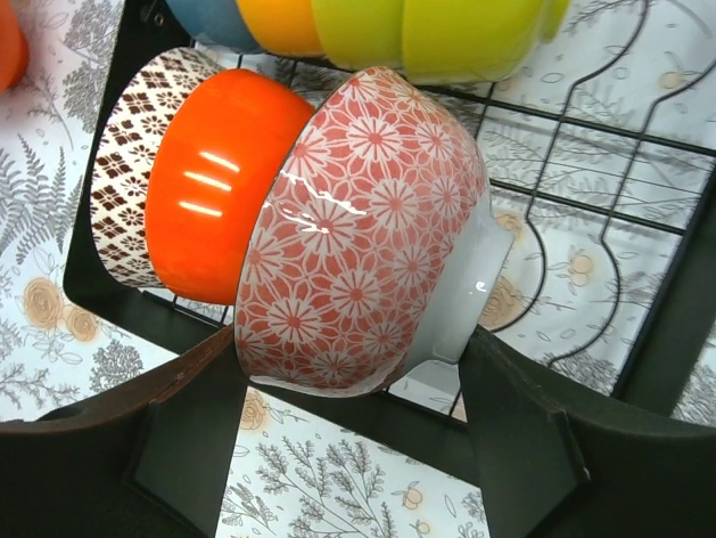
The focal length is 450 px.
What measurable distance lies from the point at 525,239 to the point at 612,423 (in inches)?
7.24

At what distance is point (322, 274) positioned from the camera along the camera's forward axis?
10.7 centimetres

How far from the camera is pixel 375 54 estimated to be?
0.18 m

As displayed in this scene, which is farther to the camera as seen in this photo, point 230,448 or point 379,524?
point 379,524

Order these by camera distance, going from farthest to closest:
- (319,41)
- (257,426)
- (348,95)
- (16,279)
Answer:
(16,279) > (257,426) > (319,41) > (348,95)

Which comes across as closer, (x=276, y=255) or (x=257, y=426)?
(x=276, y=255)

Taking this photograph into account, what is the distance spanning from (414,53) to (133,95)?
107 mm

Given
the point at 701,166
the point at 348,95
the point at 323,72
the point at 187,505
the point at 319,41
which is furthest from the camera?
the point at 323,72

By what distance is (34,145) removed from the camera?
13.12 inches

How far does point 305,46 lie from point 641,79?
16.4 centimetres

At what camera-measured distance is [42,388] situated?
348mm

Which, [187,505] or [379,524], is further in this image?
[379,524]

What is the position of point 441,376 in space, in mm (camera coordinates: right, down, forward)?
(48, 62, 256)

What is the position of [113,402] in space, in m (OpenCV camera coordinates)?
(-0.044, 0.024, 0.080)

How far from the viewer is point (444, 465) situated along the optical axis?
19.2 cm

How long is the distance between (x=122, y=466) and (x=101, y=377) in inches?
12.12

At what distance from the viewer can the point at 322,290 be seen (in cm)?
10.8

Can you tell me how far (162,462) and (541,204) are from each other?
0.705 feet

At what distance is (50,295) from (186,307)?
143mm

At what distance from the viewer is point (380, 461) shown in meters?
0.27

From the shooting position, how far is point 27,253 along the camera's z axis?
34.2 cm

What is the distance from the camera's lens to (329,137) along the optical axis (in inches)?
4.25

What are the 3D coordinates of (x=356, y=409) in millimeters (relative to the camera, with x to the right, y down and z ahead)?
(-1, 68, 216)
